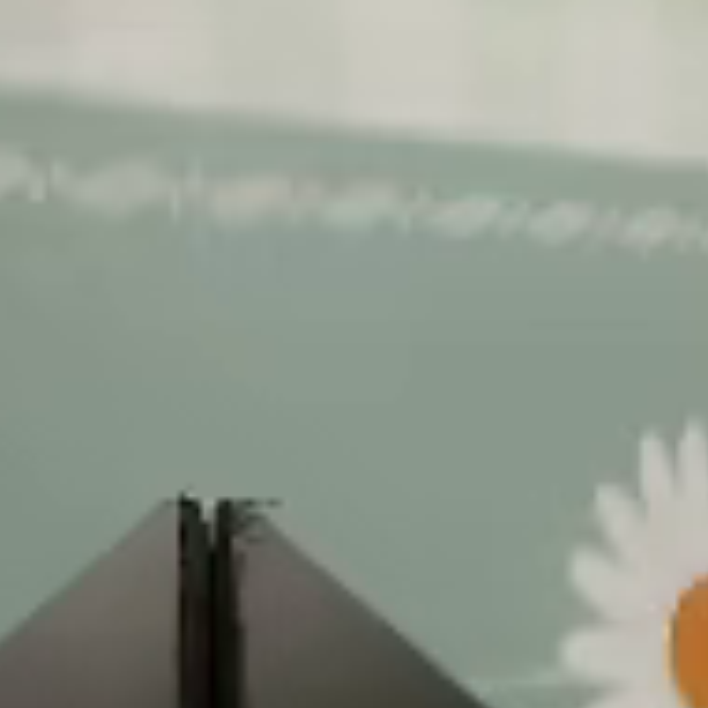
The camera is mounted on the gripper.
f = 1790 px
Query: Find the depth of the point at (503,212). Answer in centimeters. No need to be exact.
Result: It's about 46 centimeters away.
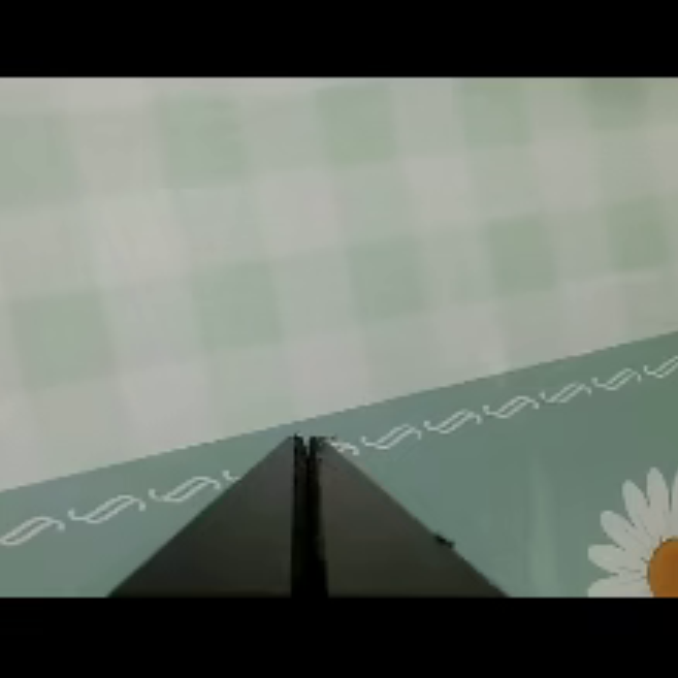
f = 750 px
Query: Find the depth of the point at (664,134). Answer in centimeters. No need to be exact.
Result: It's about 44 centimeters away.
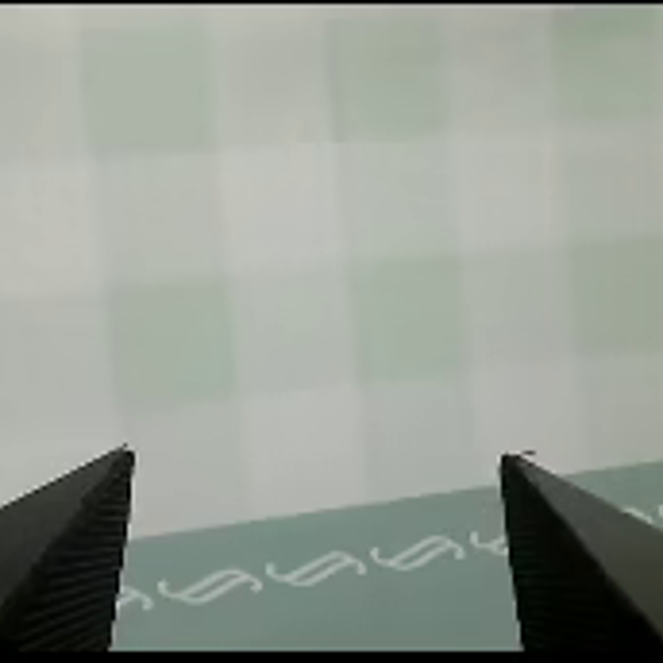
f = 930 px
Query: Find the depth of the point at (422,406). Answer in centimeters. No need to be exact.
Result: It's about 31 centimeters away.
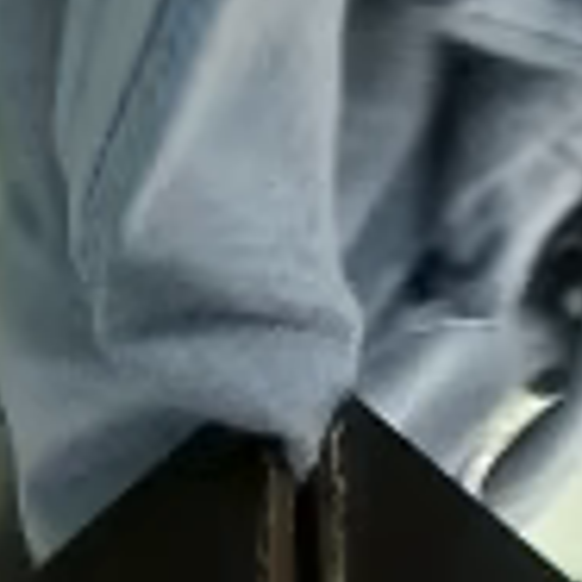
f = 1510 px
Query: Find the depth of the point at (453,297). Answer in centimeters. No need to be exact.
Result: It's about 25 centimeters away.
